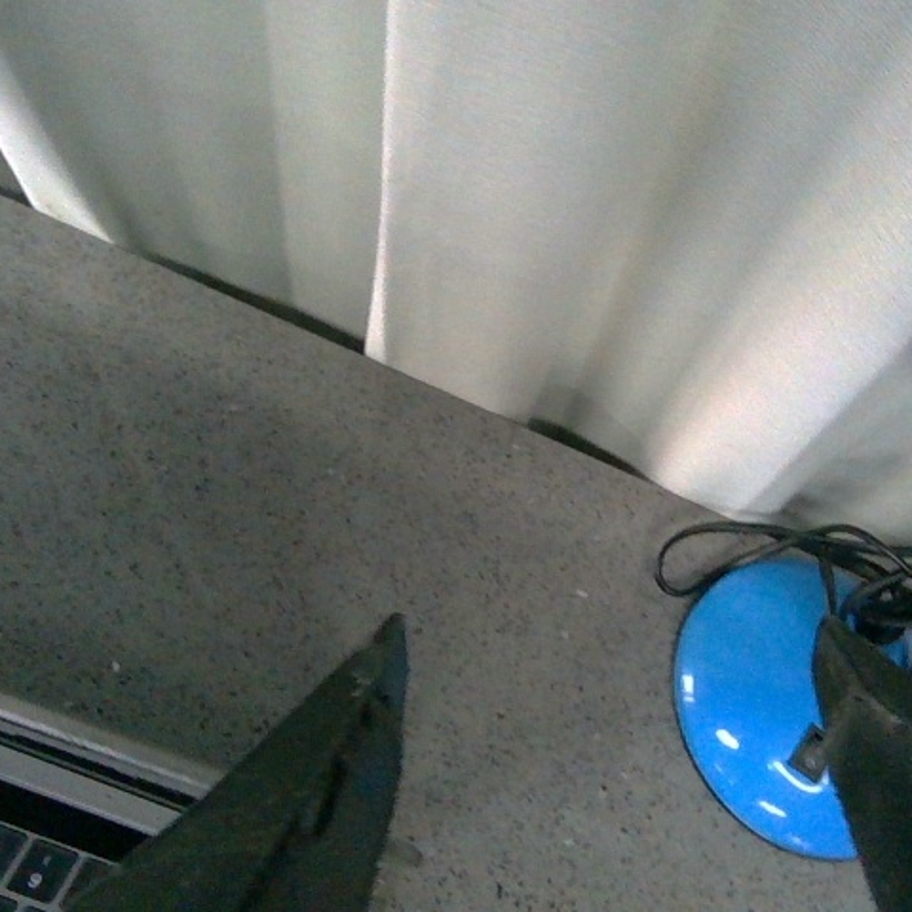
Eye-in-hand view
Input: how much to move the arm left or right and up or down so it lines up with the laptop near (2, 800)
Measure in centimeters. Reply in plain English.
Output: 20 centimeters left and 17 centimeters down should do it.
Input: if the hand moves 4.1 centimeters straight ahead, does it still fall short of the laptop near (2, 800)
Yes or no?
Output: yes
